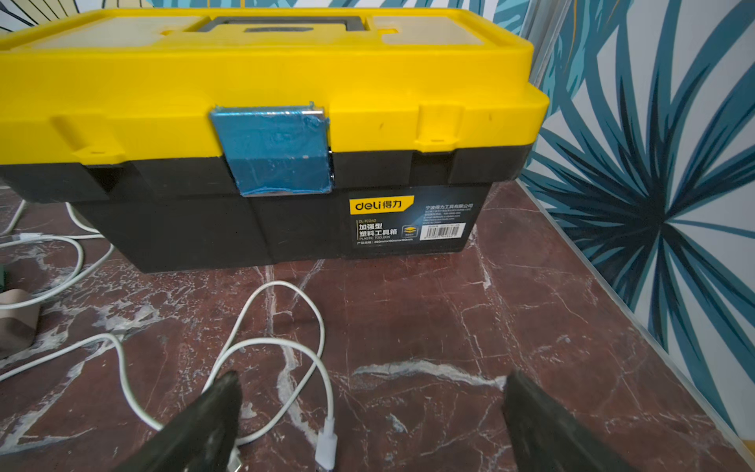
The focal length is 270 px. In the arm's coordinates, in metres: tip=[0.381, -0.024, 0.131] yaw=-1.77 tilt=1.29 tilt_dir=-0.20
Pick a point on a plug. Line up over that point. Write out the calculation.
Plug: pixel (326, 436)
Spot straight below the gripper: (368, 454)
Offset right in the picture ~ -0.026 m
Offset up in the picture ~ 0.005 m
Picture right, in the arm's axes = (cos(yaw), sin(yaw)) = (cos(-1.77), sin(-1.77)) = (-0.198, -0.980)
Picture up, in the arm's axes = (-sin(yaw), cos(yaw)) = (0.980, -0.198)
Move = offset right * picture right + offset up * picture up = -0.026 * (-0.198, -0.980) + 0.005 * (0.980, -0.198) = (0.010, 0.024) m
New position = tip + move = (0.381, -0.024) + (0.010, 0.024) = (0.391, 0.000) m
Length of the move = sqrt(0.010**2 + 0.024**2) = 0.026 m
Already lined up (within 0.02 m)? 0.026 >= 0.02, so no
